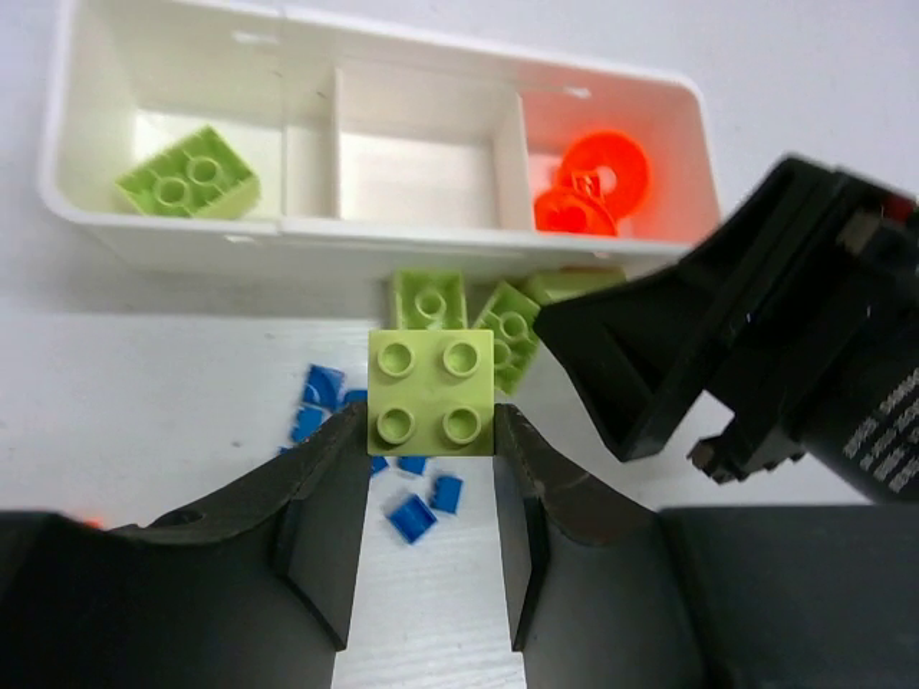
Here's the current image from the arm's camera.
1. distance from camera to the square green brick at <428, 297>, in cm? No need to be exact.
26 cm
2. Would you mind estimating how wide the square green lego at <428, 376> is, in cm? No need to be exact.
3 cm
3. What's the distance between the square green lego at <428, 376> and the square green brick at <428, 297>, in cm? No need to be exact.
12 cm
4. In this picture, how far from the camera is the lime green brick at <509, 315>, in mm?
262 mm
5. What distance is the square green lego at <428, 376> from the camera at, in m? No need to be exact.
0.14 m
